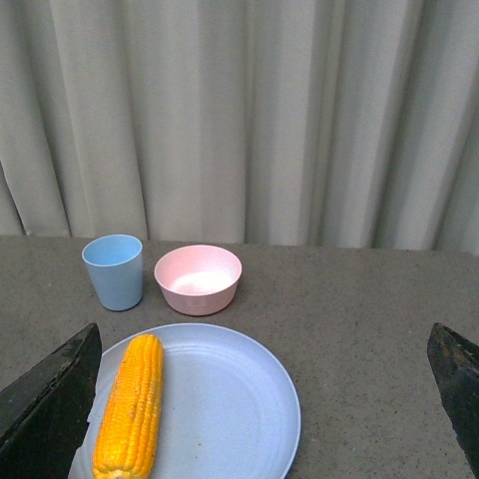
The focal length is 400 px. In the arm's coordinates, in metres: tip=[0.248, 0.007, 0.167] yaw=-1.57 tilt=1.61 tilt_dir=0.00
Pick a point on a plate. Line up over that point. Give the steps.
Plate: at (224, 409)
Where the gripper would land: below the picture
Offset right in the picture ≈ -0.016 m
Offset up in the picture ≈ 0.195 m
Picture right, in the arm's axes = (cos(yaw), sin(yaw)) = (cos(-1.57), sin(-1.57)) = (0.001, -1.000)
Picture up, in the arm's axes = (-sin(yaw), cos(yaw)) = (1.000, 0.001)
Move = offset right × picture right + offset up × picture up = -0.016 × (0.001, -1.000) + 0.195 × (1.000, 0.001) = (0.195, 0.016) m
New position = tip + move = (0.248, 0.007) + (0.195, 0.016) = (0.443, 0.023) m
Length of the move = √(0.195² + 0.016²) = 0.196 m
Lined up before the move (within 0.02 m)? 0.196 ≥ 0.02, so no
